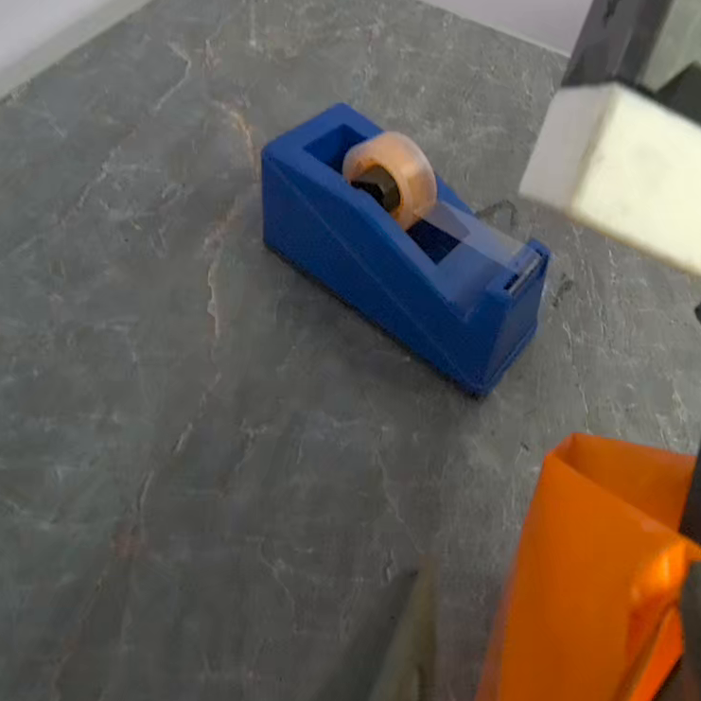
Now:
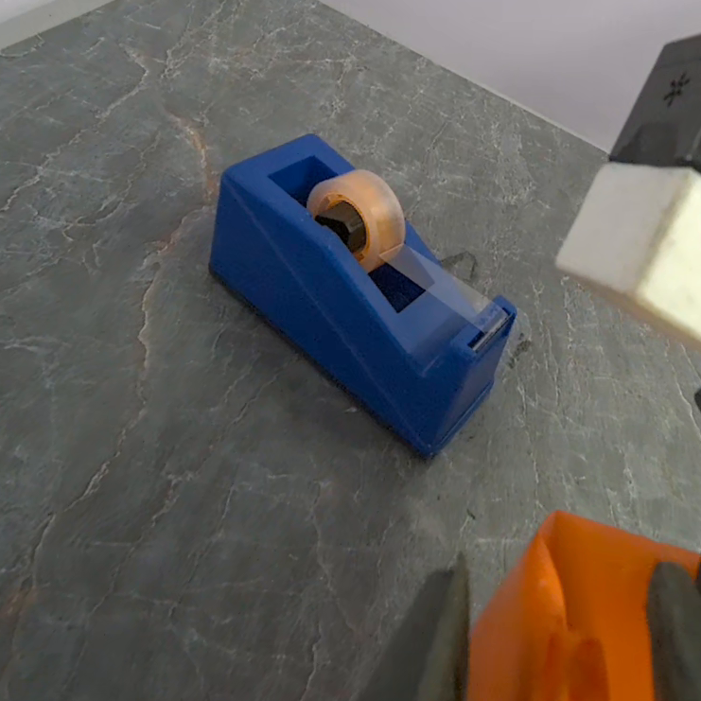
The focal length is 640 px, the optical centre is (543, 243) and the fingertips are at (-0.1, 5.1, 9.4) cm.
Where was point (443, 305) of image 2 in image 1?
[479, 253]
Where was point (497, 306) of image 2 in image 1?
[530, 248]
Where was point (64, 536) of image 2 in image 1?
[163, 487]
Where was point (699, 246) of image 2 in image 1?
[630, 157]
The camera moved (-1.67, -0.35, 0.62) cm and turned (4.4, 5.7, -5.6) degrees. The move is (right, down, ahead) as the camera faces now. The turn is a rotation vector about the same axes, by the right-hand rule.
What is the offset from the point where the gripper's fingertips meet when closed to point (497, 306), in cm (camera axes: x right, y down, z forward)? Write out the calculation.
In image 1: (530, 248)
Lens distortion: small
With the camera's turn undone = (530, 248) rotated by (-4.4, -5.7, 5.6) degrees = (463, 293)
Disparity in x = 463 - 497 = -34 px
Pixels from centre = 463 - 543 = -80 px
Depth = (focal length × move right - pixels from centre × move ahead) / disparity = (640 × (-1.67) - (-80) × 0.62) / (-34) = (-1068.8 - (-49.6)) / (-34) = -1019.2 / (-34) = 30.0 cm
Right of the camera ≈ -2.2 cm
Down from the camera ≈ 2.7 cm
Offset = (right, down, depth) - fingertips = (-2.2, 2.7, 30.0) - (-0.1, 5.1, 9.4) = (-2.1, -2.4, 20.6) cm
Is that point where the fingertips would close? no
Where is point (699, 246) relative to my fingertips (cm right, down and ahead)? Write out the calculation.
In image 1: (630, 157)
Lens distortion: small
With the camera's turn undone = (630, 157) rotated by (-4.4, -5.7, 5.6) degrees = (571, 213)
Disparity in x = 571 - 699 = -128 px
Pixels from centre = 571 - 543 = 28 px
Depth = (focal length × move right - pixels from centre × move ahead) / disparity = (640 × (-1.67) - 28 × 0.62) / (-128) = (-1068.8 - 17.36) / (-128) = -1086.16 / (-128) = 8.5 cm
Right of the camera = (x - centre x) × depth / focal length = (699 - 543) × 8.5 / 640 = 2.1 cm
Down from the camera = (y - centre y) × depth / focal length = (246 - 243) × 8.5 / 640 = 0.0 cm
Offset = (right, down, depth) - fingertips = (2.1, 0.0, 8.5) - (-0.1, 5.1, 9.4) = (2.2, -5.1, -0.9) cm
Is that point where the fingertips would close? no
